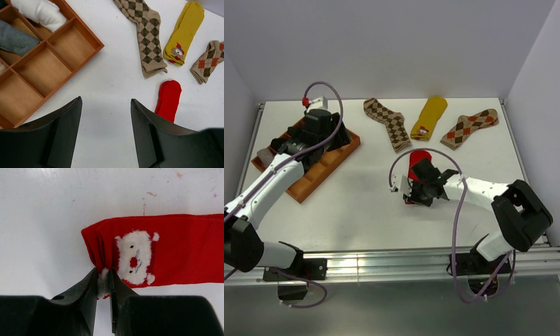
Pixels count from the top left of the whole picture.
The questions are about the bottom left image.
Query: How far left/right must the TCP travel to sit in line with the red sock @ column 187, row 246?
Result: Estimate: 0.081 m to the right.
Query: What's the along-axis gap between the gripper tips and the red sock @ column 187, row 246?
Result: Something like 0.013 m.
